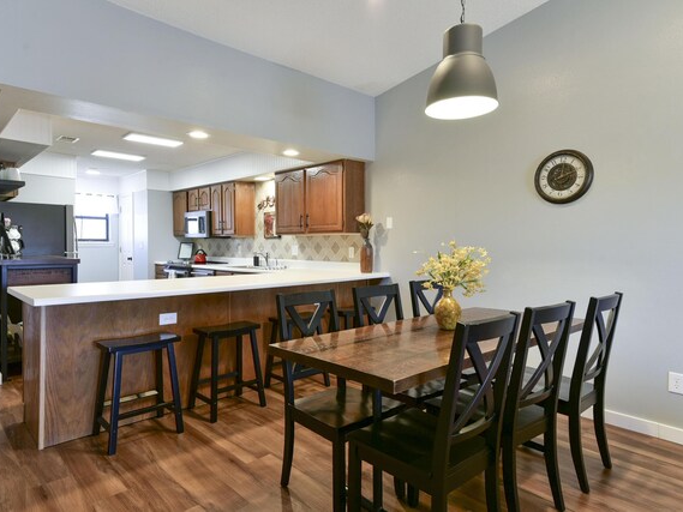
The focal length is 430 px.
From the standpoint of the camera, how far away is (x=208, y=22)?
299cm

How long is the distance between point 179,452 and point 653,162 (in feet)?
11.3

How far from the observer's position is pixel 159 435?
2.67 m

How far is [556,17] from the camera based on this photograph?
3185mm

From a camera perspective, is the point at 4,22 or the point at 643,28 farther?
the point at 643,28

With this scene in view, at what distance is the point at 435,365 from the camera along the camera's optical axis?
1668 millimetres

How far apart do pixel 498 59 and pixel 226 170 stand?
407 cm

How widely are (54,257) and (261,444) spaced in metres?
3.50

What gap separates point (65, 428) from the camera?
8.41ft

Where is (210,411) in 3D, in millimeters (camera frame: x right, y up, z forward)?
(-921, -1096, 2968)

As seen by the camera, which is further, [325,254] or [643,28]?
[325,254]

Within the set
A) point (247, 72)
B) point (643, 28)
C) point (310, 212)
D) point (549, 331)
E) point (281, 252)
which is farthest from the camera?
point (281, 252)

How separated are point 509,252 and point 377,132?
6.28 feet

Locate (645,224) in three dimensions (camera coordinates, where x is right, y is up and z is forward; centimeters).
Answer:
(197, 20, 283)

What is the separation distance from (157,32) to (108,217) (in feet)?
20.1

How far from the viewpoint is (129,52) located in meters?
2.77

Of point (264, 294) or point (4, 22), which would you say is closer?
point (4, 22)

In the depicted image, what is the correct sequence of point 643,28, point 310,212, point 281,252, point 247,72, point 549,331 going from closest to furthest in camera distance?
point 549,331 → point 643,28 → point 247,72 → point 310,212 → point 281,252

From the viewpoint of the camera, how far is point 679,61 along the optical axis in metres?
2.69

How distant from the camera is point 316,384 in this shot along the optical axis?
12.1 ft

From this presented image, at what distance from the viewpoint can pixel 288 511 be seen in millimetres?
1936

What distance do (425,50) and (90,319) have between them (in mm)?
3362

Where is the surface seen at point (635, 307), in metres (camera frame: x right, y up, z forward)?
(1.96, -0.34, 2.89)
